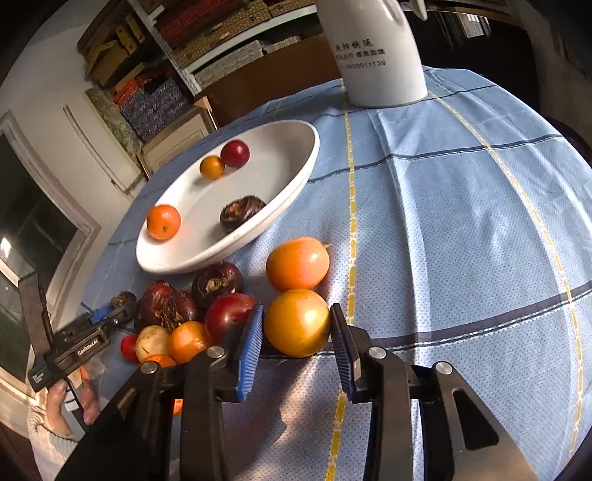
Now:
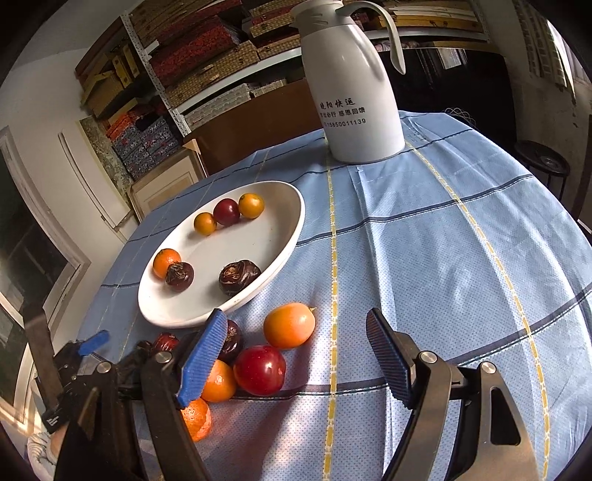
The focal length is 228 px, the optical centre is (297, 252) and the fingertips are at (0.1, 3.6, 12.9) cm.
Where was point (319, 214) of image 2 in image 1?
[335, 152]
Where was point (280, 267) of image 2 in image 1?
[288, 202]
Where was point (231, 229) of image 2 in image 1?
[239, 171]
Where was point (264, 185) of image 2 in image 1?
[275, 126]
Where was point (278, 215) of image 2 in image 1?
[289, 151]
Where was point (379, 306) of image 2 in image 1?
[405, 248]
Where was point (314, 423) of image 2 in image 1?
[323, 390]
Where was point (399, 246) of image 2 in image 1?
[426, 185]
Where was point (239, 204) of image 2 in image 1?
[248, 145]
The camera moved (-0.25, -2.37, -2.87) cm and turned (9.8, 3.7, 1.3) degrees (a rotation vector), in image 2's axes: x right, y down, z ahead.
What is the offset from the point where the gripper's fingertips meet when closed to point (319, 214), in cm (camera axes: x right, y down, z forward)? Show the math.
In image 1: (335, 152)
Lens distortion: too large to triangulate
Depth by eye ≈ 28.5 cm
Right of the camera = (x - centre x) × depth / focal length = (319 - 297) × 28.5 / 228 = 2.8 cm
Down from the camera = (y - centre y) × depth / focal length = (214 - 252) × 28.5 / 228 = -4.8 cm
Offset = (right, down, depth) - fingertips = (2.8, -4.8, 28.5) - (0.1, 3.6, 12.9) = (2.7, -8.4, 15.6) cm
Between the fingers? no
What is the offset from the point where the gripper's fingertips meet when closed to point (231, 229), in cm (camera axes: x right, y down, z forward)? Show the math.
In image 1: (239, 171)
Lens distortion: too large to triangulate
Depth by eye ≈ 32.7 cm
Right of the camera ≈ -9.8 cm
Down from the camera ≈ -3.3 cm
Offset = (right, down, depth) - fingertips = (-9.8, -3.3, 32.7) - (0.1, 3.6, 12.9) = (-9.9, -6.9, 19.8) cm
Between the fingers? no
